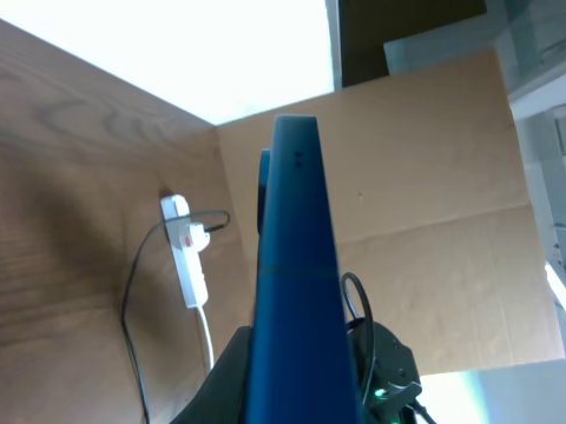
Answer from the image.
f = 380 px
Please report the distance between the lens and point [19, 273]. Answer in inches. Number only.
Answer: 14.5
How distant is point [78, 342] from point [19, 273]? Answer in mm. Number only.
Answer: 105
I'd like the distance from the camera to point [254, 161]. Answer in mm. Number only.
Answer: 1082
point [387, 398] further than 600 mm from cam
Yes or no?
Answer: No.
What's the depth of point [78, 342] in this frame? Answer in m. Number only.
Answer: 0.424
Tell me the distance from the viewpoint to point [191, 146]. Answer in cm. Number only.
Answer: 89.8
